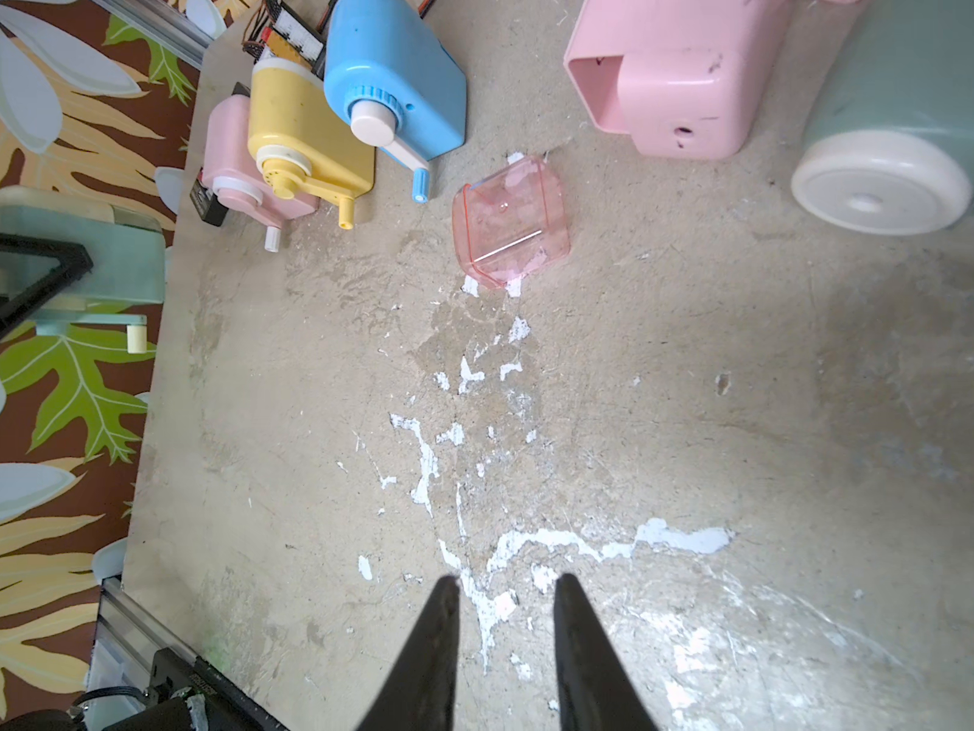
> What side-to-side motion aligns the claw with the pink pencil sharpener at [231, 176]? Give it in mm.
217 mm to the left
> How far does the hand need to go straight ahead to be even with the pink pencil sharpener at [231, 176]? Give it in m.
about 0.287 m
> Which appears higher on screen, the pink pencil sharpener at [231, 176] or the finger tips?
the pink pencil sharpener at [231, 176]
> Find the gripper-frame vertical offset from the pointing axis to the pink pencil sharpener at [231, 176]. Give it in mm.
67 mm up
